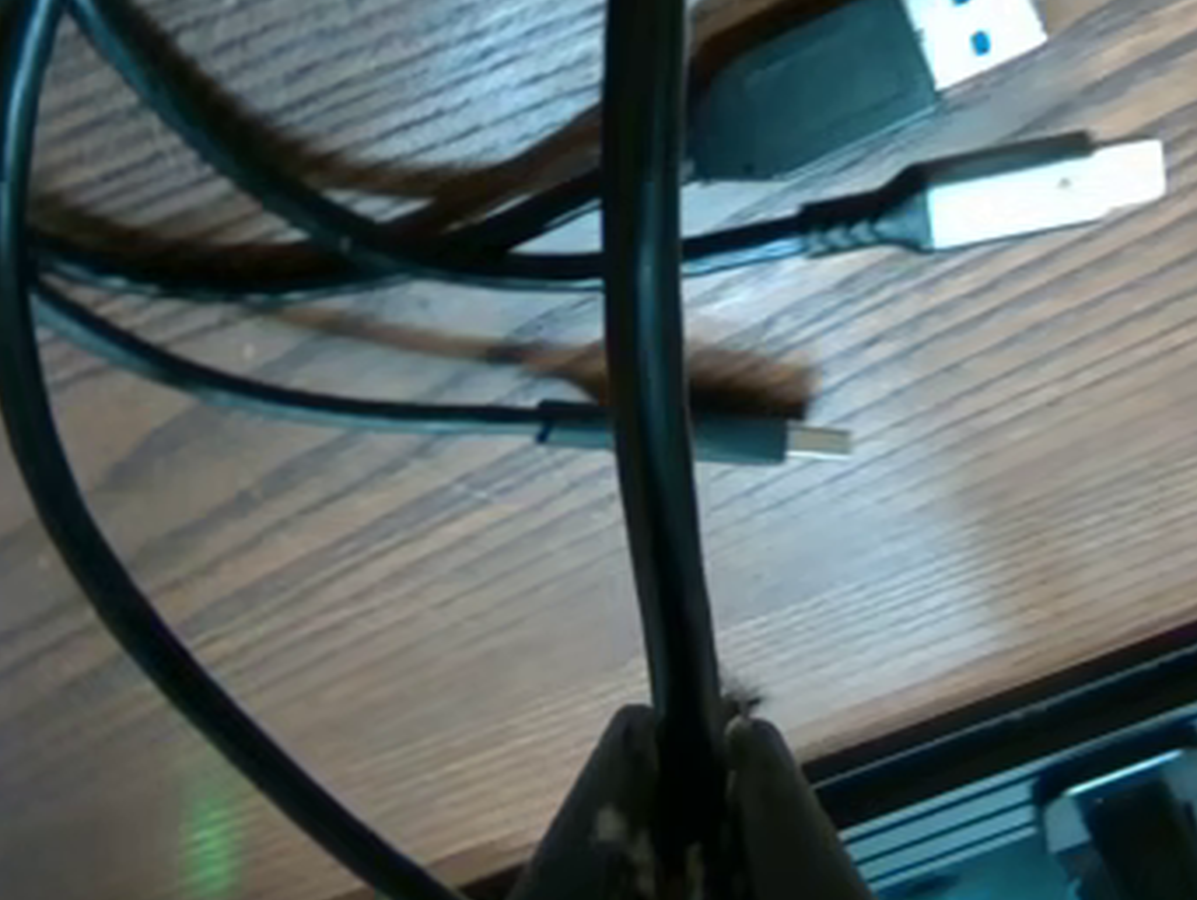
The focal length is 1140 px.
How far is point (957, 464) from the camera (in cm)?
20.9
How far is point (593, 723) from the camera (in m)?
0.250
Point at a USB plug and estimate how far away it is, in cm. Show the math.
Pixel: (845, 78)
Edge pixels: (832, 14), (885, 133)
Size in pixels = sqrt((885 - 832)^2 + (133 - 14)^2) = 130 px
Real size ≈ 1.5 cm
Distance = focal length * real size / size in pixels = 1140 * 1.5 / 130 = 13.2 cm
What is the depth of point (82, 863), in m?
0.242
